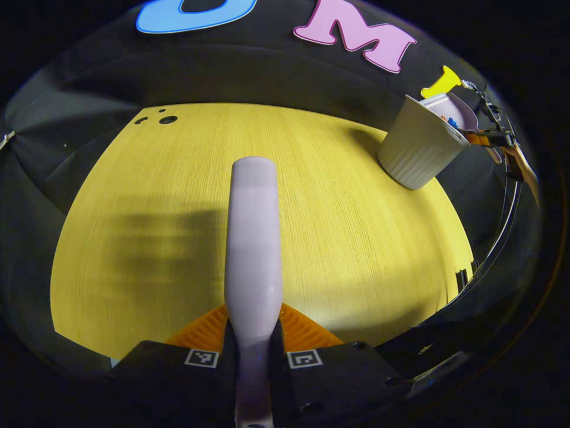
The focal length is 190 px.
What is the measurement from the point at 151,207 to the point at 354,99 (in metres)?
0.65

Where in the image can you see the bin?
(418, 148)

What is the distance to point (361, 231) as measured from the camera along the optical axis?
1.040 feet

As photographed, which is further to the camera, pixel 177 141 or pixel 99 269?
pixel 177 141

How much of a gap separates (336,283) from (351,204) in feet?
0.56

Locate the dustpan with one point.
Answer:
[449,112]

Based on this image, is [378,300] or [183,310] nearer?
[183,310]

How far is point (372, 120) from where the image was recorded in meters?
0.57

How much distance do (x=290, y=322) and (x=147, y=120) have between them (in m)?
0.58

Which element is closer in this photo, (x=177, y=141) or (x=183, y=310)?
(x=183, y=310)

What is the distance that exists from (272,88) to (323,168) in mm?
318

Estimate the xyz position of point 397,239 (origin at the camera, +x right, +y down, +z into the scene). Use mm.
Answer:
(230, 55, 333)

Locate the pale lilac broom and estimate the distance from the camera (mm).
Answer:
(253, 238), 119 mm

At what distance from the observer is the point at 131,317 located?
0.480 ft

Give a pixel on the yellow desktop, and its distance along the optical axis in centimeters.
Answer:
[160,226], 23.0 centimeters

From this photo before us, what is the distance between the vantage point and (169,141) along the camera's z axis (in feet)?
1.07

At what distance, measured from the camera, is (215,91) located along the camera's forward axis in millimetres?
409

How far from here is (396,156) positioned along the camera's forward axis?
40.5 centimetres

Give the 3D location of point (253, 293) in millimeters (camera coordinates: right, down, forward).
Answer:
(-18, 54, 104)

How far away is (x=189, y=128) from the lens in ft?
1.19

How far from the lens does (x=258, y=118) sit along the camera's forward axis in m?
0.44
